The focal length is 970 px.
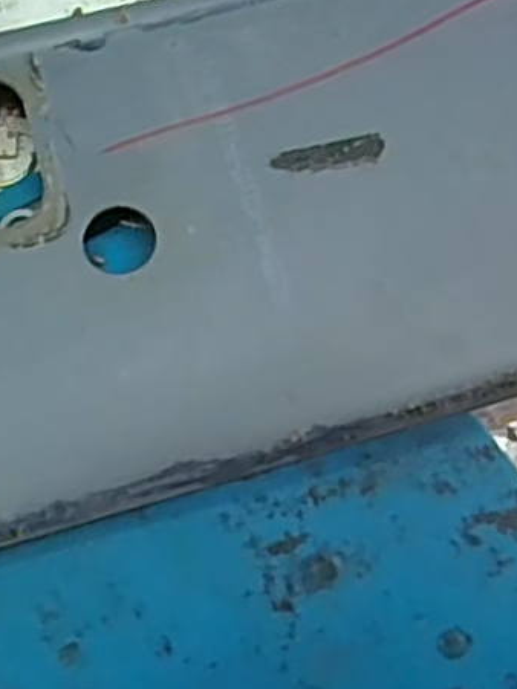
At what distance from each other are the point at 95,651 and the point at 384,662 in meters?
0.036

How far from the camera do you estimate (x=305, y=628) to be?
5.00 inches

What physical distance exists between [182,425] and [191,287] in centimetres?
1.9

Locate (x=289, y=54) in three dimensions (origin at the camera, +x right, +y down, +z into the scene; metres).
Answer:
(0.005, -0.044, 0.144)

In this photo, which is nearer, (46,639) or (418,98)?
(46,639)

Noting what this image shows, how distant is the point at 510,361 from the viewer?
13.1cm

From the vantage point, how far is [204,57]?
0.468 feet

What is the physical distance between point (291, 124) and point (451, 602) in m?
0.070

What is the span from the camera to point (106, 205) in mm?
135

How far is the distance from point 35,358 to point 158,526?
2.7cm

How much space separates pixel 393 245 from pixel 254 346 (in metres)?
0.025

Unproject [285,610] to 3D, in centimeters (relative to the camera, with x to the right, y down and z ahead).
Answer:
(0.3, 3.4, 12.7)

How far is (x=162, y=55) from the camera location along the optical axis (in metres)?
0.142

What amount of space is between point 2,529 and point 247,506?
3.2 centimetres

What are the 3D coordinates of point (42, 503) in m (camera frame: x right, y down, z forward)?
(-0.027, 0.020, 0.121)

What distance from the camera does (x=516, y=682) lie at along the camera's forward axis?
12.8 centimetres

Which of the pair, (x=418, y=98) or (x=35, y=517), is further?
(x=418, y=98)

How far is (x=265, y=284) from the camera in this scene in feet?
0.435

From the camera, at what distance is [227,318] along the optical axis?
5.15 inches

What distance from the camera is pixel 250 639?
126mm
